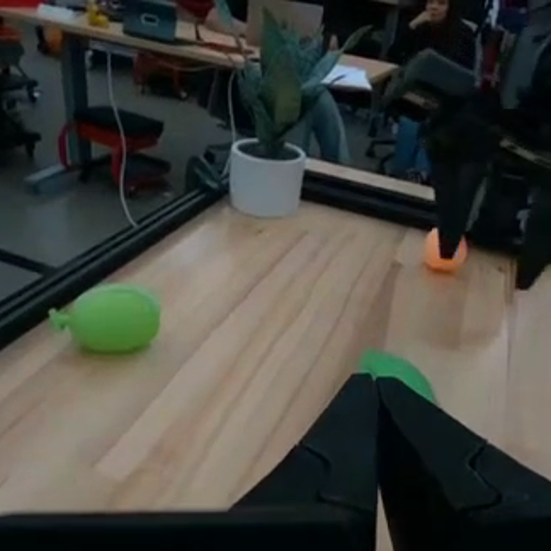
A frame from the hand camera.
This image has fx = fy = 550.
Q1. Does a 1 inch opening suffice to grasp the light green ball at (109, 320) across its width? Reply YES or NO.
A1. NO.

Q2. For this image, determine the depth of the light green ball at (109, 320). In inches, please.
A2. Approximately 16.8 inches.

